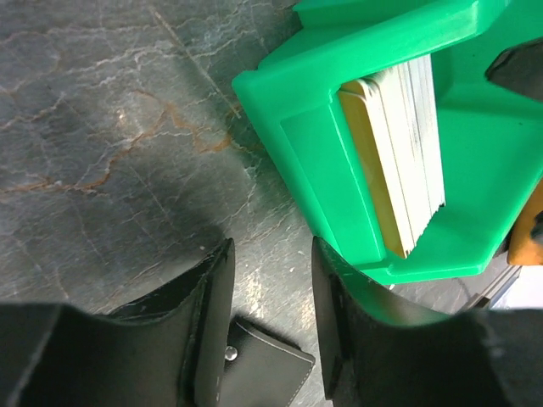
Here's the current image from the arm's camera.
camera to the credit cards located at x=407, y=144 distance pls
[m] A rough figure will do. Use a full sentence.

From where the picture was taken, the credit cards located at x=407, y=144 is about 0.13 m away.

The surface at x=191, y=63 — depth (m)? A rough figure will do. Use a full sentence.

The camera sees the surface at x=191, y=63 at a depth of 0.12 m.

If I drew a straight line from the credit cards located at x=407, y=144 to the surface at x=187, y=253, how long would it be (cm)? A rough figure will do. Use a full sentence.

The distance separating the credit cards located at x=407, y=144 and the surface at x=187, y=253 is roughly 10 cm.

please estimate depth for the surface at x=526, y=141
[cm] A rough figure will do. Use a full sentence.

The range from the camera to the surface at x=526, y=141 is 18 cm.

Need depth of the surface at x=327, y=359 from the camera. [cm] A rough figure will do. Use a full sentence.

Relative to the camera, the surface at x=327, y=359 sits at a depth of 10 cm.

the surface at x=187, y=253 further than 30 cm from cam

no

